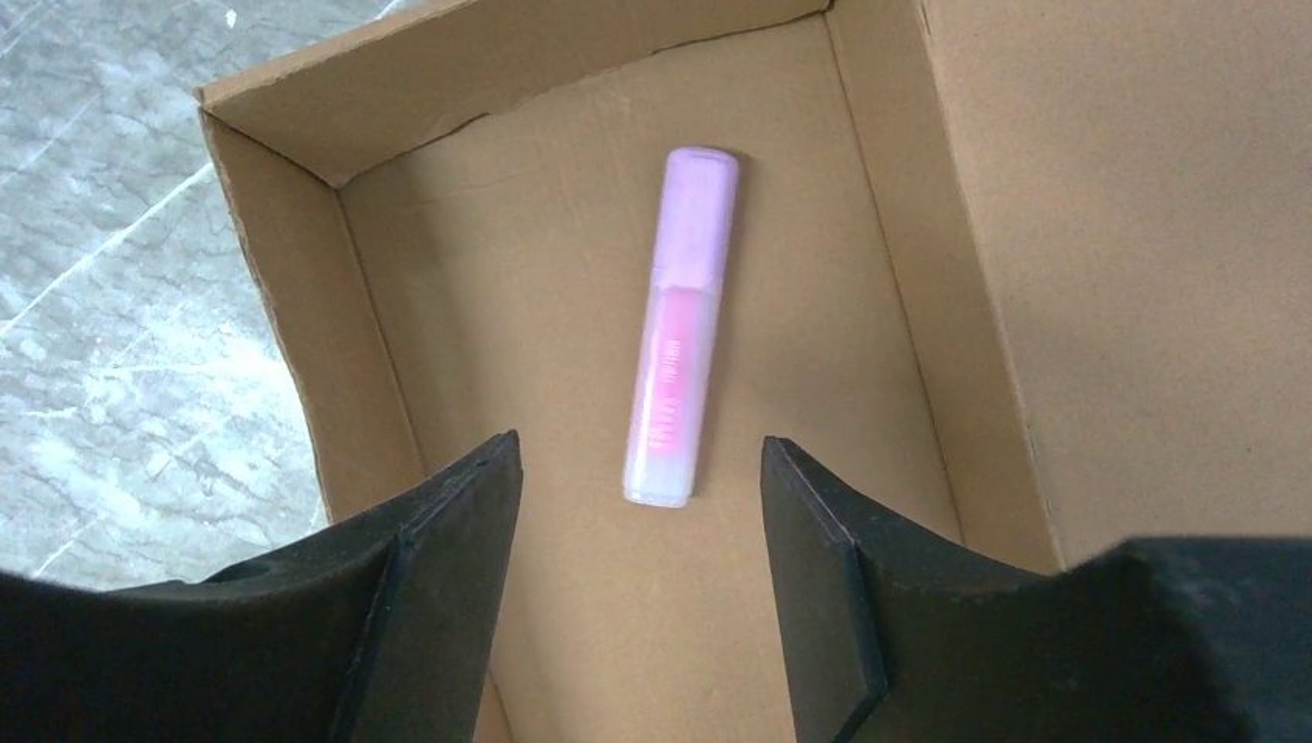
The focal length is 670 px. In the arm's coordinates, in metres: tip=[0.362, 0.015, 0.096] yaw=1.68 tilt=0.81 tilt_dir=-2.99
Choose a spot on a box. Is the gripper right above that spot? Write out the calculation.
Box: at (1018, 328)
Spot straight below the gripper: (662, 411)
Error right in the picture ~ 0.095 m
Error up in the picture ~ 0.028 m
Picture right, in the arm's axes = (cos(yaw), sin(yaw)) = (cos(1.68), sin(1.68)) = (-0.109, 0.994)
Picture up, in the arm's axes = (-sin(yaw), cos(yaw)) = (-0.994, -0.109)
Move = error right * picture right + error up * picture up = 0.095 * (-0.109, 0.994) + 0.028 * (-0.994, -0.109) = (-0.038, 0.091) m
Goal = tip + move = (0.362, 0.015) + (-0.038, 0.091) = (0.324, 0.106) m
Length of the move = sqrt((-0.038)**2 + 0.091**2) = 0.099 m
Lined up (within 0.02 m)? 0.099 >= 0.02, so no
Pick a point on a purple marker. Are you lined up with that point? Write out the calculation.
Purple marker: at (698, 169)
Spot straight below the gripper: (662, 411)
Error right in the picture ~ 0.011 m
Error up in the picture ~ 0.077 m
Picture right, in the arm's axes = (cos(yaw), sin(yaw)) = (cos(1.68), sin(1.68)) = (-0.109, 0.994)
Picture up, in the arm's axes = (-sin(yaw), cos(yaw)) = (-0.994, -0.109)
Move = error right * picture right + error up * picture up = 0.011 * (-0.109, 0.994) + 0.077 * (-0.994, -0.109) = (-0.078, 0.003) m
Goal = tip + move = (0.362, 0.015) + (-0.078, 0.003) = (0.284, 0.018) m
Length of the move = sqrt((-0.078)**2 + 0.003**2) = 0.078 m
Lined up (within 0.02 m)? 0.078 >= 0.02, so no
